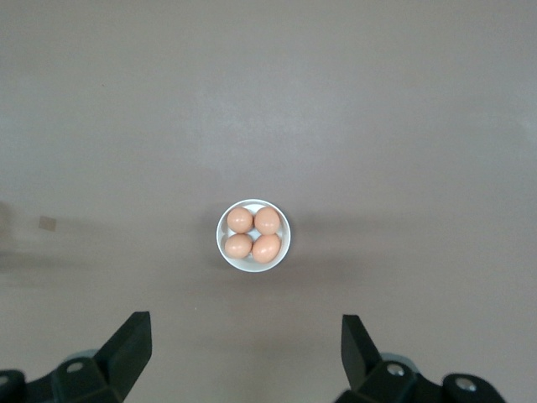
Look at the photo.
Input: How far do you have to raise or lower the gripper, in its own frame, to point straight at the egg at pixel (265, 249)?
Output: Down by 2.2 inches
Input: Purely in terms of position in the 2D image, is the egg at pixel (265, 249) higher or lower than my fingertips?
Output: Higher
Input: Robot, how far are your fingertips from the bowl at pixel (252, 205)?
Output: Around 15.2 inches
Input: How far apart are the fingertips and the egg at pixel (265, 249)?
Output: Around 14.0 inches
